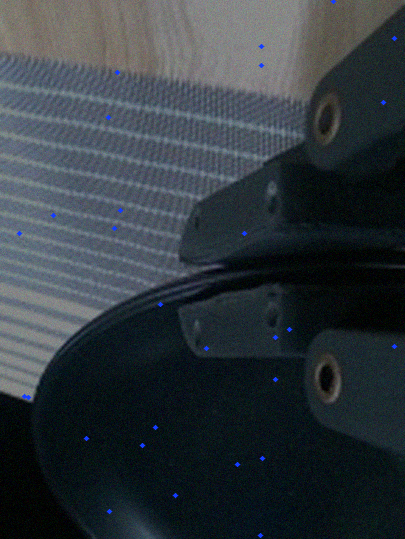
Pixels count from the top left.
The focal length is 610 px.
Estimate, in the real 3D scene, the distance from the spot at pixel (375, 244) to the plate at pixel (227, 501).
Between the spot at pixel (375, 244) and the plate at pixel (227, 501), the distance is 0.137 m.
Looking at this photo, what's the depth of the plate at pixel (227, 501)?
The distance between the lens and the plate at pixel (227, 501) is 0.195 m.
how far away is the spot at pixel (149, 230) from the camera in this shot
The depth at the spot at pixel (149, 230) is 0.276 m.
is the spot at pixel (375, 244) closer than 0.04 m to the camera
nope
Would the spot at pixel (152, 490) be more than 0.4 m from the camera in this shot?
nope
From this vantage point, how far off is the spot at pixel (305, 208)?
The range from the camera to the spot at pixel (305, 208) is 0.078 m.
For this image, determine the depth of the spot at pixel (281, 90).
Relative to the camera, the spot at pixel (281, 90) sits at a depth of 0.203 m.
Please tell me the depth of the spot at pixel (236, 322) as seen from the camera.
The range from the camera to the spot at pixel (236, 322) is 0.088 m.
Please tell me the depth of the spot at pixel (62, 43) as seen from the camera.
The spot at pixel (62, 43) appears at a camera distance of 0.220 m.
